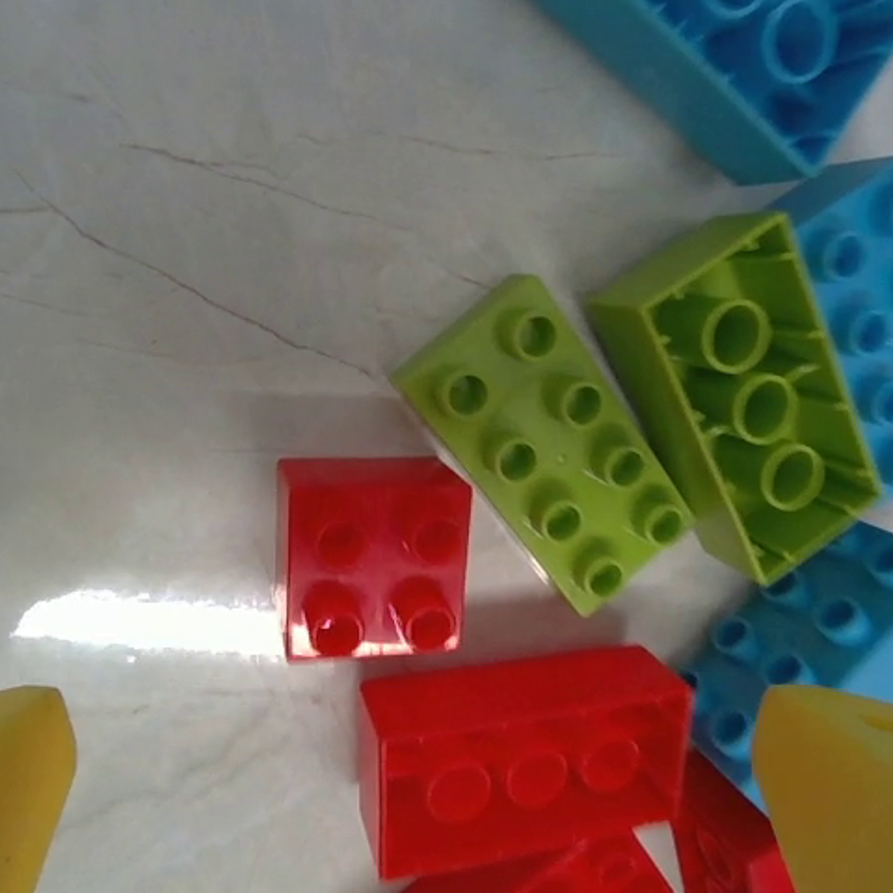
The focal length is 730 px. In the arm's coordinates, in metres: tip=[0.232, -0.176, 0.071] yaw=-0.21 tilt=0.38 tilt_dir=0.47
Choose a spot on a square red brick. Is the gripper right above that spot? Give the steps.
Square red brick: at (374, 559)
Where the gripper would land: (353, 618)
Error right in the image ≈ 0.005 m
Error up in the image ≈ 0.010 m
Image right, in the arm's axes = (cos(yaw), sin(yaw)) = (cos(-0.21), sin(-0.21)) = (0.978, -0.208)
Image up, in the arm's axes = (-sin(yaw), cos(yaw)) = (0.208, 0.978)
Move = error right × image right + error up × image up = 0.005 × (0.978, -0.208) + 0.010 × (0.208, 0.978) = (0.007, 0.009) m
New position = tip + move = (0.232, -0.176) + (0.007, 0.009) = (0.239, -0.167) m
Distance to move = √(0.007² + 0.009²) = 0.011 m
Lined up (within 0.02 m)? 0.011 < 0.02, so yes
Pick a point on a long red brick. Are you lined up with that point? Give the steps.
Long red brick: at (525, 754)
Where the gripper would land: (353, 618)
Error right in the image ≈ 0.032 m
Error up in the image ≈ -0.032 m
Image right, in the arm's axes = (cos(yaw), sin(yaw)) = (cos(-0.21), sin(-0.21)) = (0.978, -0.208)
Image up, in the arm's axes = (-sin(yaw), cos(yaw)) = (0.208, 0.978)
Move = error right × image right + error up × image up = 0.032 × (0.978, -0.208) + (-0.032) × (0.208, 0.978) = (0.025, -0.038) m
New position = tip + move = (0.232, -0.176) + (0.025, -0.038) = (0.257, -0.214) m
Distance to move = √(0.025² + (-0.038)²) = 0.045 m
Lined up (within 0.02 m)? 0.045 ≥ 0.02, so no
